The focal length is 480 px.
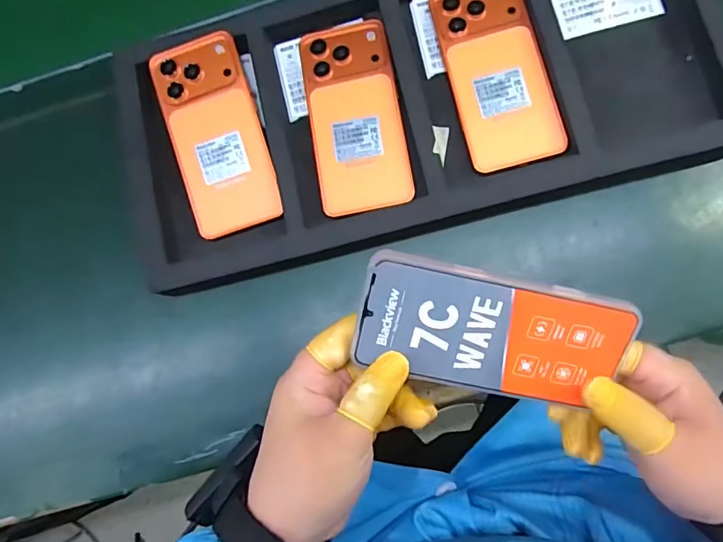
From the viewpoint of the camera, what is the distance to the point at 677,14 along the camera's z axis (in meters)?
0.372

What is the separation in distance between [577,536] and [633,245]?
22.3 cm

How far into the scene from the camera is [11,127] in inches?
18.75

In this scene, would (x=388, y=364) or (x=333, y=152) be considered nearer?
(x=388, y=364)

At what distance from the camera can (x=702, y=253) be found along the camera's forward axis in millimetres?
356

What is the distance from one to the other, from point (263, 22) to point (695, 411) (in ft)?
1.419

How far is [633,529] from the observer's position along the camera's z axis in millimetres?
338

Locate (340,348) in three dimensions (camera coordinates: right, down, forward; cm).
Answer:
(-1.2, 4.8, 30.1)

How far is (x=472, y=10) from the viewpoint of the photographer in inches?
15.42

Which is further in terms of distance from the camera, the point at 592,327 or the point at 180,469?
the point at 180,469

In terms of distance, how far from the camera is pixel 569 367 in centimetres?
28.9

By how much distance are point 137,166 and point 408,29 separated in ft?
0.855

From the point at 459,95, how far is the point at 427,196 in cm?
8.9

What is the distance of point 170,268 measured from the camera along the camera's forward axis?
1.317 ft

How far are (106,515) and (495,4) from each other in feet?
4.320

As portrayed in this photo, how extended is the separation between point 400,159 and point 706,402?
0.887 ft

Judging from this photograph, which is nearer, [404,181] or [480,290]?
[480,290]

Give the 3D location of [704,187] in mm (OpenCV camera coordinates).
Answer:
(270, -66, 360)

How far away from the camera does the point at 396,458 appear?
59.9 centimetres

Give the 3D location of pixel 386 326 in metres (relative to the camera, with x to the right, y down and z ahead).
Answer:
(0.016, 0.034, 0.288)

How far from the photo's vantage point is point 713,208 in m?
0.358
